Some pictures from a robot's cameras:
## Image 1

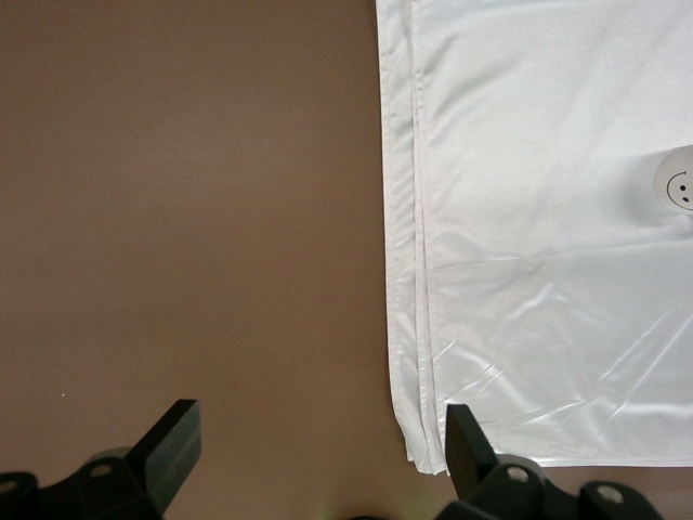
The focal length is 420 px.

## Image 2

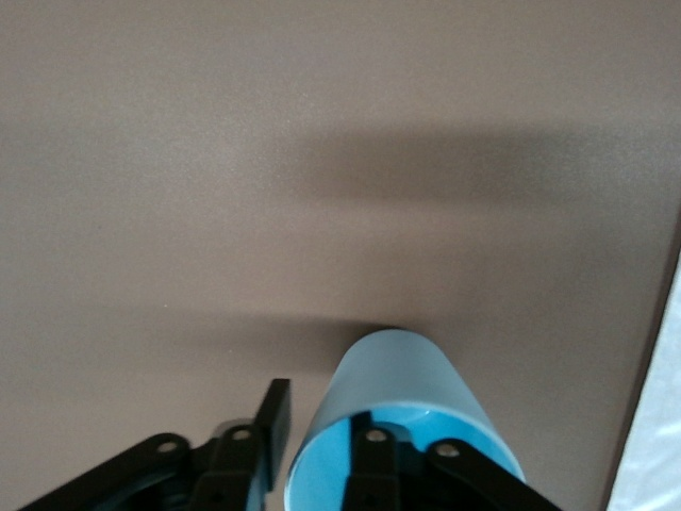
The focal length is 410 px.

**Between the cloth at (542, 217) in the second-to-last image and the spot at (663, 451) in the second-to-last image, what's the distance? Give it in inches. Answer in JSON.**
{"value_in": 16.2}

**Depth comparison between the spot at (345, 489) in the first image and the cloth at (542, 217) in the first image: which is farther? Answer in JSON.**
{"value": "spot at (345, 489) in the first image"}

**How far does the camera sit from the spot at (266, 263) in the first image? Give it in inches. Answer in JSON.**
{"value_in": 23.4}

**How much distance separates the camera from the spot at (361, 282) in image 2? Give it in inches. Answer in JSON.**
{"value_in": 7.8}

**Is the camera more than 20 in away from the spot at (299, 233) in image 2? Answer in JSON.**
{"value": false}

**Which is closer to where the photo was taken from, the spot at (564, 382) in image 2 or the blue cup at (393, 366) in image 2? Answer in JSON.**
{"value": "blue cup at (393, 366) in image 2"}

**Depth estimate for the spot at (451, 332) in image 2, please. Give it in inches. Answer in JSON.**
{"value_in": 7.9}

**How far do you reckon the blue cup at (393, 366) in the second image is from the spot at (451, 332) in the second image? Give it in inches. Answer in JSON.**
{"value_in": 2.3}

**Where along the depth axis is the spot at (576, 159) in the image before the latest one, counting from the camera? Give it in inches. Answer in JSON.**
{"value_in": 21.6}

